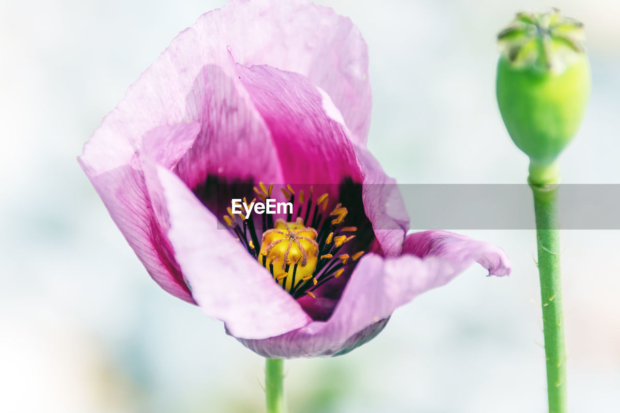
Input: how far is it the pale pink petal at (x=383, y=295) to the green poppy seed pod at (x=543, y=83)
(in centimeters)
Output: 5.6 cm.
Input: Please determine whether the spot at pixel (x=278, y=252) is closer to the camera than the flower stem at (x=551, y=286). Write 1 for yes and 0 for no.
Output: 0
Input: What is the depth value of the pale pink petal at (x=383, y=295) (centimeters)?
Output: 25.2 cm.
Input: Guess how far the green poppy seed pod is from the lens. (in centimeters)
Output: 23.9 cm.
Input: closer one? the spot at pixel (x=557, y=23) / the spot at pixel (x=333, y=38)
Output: The spot at pixel (x=557, y=23).
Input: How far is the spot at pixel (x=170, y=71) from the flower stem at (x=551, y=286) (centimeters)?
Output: 11.2 cm.
